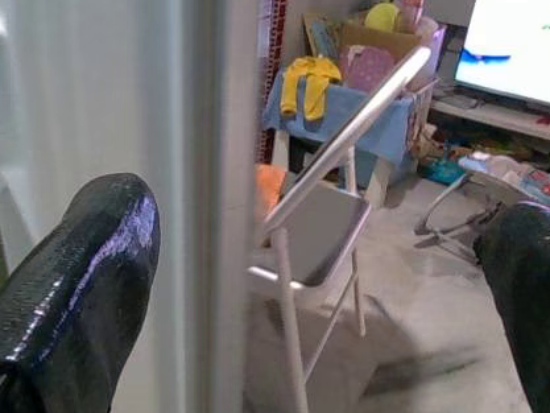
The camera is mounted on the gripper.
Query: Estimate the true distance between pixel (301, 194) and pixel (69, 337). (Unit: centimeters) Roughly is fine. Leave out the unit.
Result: 73
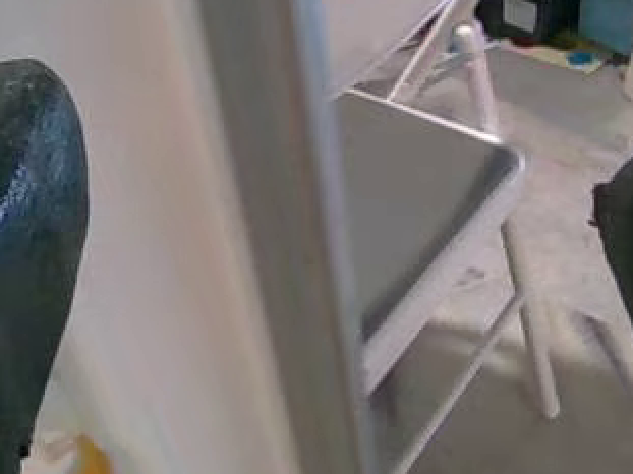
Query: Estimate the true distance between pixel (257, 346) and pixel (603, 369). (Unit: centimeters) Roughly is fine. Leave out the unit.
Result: 82
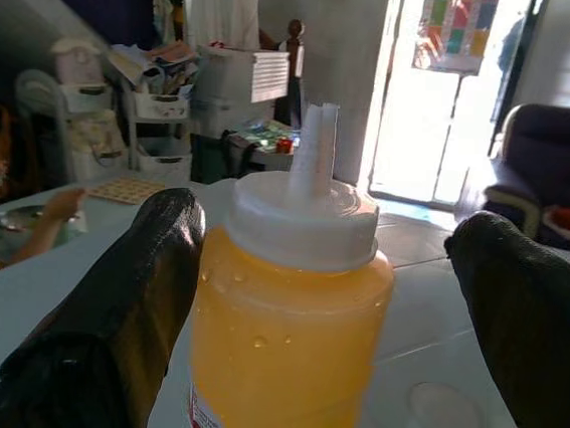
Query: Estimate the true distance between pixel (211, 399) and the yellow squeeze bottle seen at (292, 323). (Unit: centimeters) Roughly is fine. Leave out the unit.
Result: 4
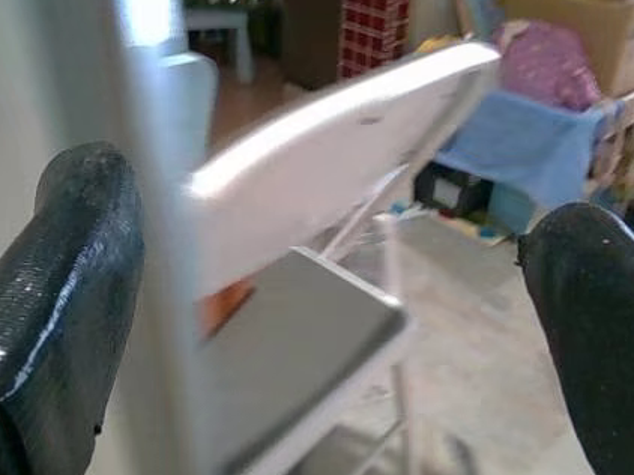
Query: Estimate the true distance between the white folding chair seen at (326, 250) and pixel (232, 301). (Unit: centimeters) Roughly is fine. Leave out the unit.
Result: 16
